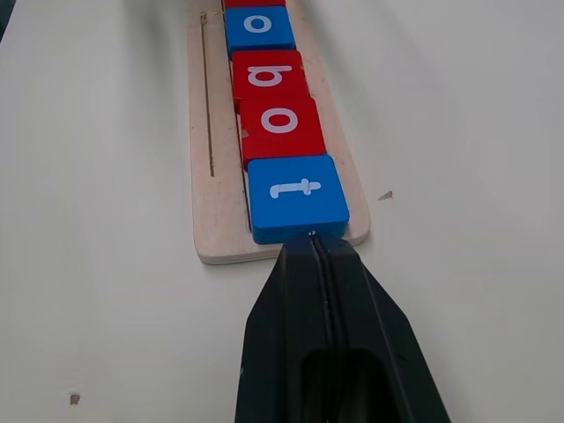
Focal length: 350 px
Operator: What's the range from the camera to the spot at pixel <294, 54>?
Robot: 15.2 centimetres.
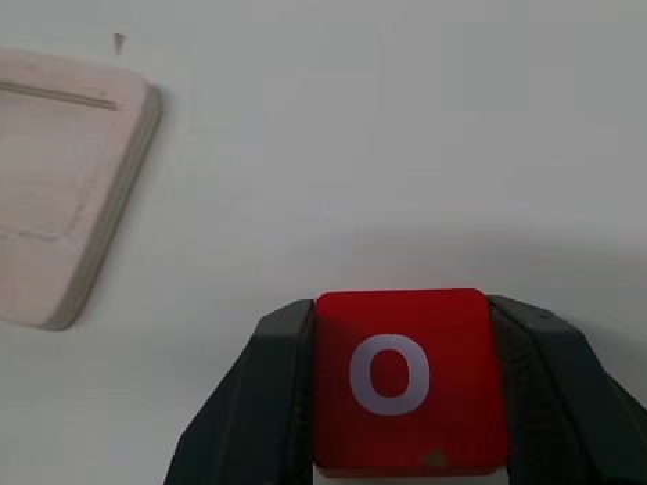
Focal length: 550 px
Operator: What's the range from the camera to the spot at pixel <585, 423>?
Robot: 6.1 centimetres.
